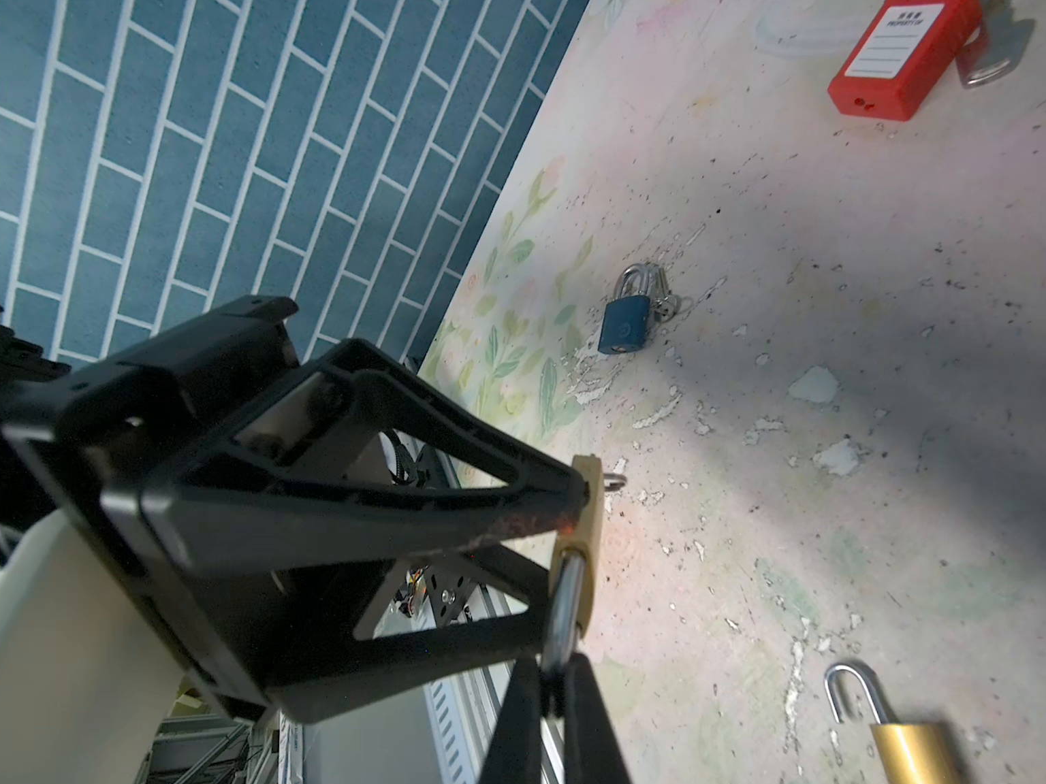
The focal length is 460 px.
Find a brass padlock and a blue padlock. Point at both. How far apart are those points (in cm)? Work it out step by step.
Brass padlock: pixel (918, 763), depth ≈ 15.7 cm
Blue padlock: pixel (632, 309), depth ≈ 31.9 cm
Offset in the image plane ≈ 19.2 cm
Depth offset = 31.9 - 15.7 = 16.2 cm
Straight-line distance = sqrt(offset in the image plane^2 + depth offset^2) = sqrt(19.2^2 + 16.2^2) = 25.1 cm
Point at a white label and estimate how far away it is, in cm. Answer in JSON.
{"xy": [905, 24], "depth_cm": 21.4}
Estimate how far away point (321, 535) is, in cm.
8.9
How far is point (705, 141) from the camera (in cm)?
32.5
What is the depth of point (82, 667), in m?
0.092
